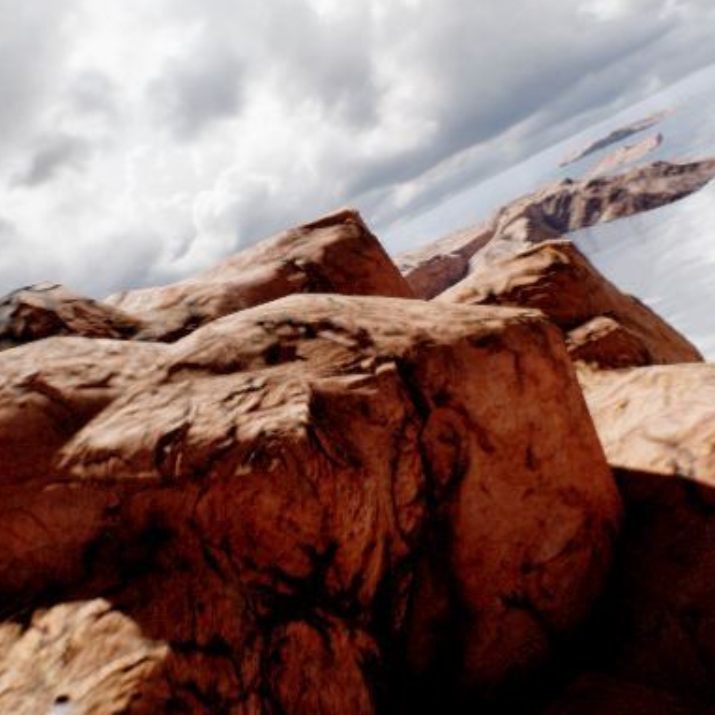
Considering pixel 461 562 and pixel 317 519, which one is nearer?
pixel 317 519

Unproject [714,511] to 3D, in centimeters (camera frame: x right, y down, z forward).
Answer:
(1068, 453, 2051)

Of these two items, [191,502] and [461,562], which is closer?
[191,502]

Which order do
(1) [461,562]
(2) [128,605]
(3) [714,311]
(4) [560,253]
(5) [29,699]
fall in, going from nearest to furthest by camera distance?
(5) [29,699]
(2) [128,605]
(1) [461,562]
(4) [560,253]
(3) [714,311]

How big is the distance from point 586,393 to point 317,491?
2249 centimetres

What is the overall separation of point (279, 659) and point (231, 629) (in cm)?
120

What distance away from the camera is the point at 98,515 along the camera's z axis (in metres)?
13.2

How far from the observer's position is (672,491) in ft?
71.6

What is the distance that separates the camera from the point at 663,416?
24001 millimetres

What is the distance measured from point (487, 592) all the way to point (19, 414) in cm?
1347

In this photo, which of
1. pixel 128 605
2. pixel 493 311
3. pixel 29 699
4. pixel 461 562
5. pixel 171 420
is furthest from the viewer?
pixel 493 311

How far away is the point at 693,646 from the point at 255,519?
41.9 ft

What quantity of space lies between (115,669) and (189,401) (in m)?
6.30

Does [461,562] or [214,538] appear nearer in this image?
[214,538]

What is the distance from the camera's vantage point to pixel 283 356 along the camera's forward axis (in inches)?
678

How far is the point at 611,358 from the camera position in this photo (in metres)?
36.2

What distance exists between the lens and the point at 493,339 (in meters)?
20.3

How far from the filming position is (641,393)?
2622cm

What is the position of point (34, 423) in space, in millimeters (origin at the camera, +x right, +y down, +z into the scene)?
(-8208, 1680, 14623)

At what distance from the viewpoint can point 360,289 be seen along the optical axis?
25930 millimetres

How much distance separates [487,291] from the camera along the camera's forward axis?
1589 inches

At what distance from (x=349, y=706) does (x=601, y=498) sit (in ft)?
36.6

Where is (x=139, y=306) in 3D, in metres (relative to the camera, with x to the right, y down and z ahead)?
(-8.73, -2.05, 22.90)
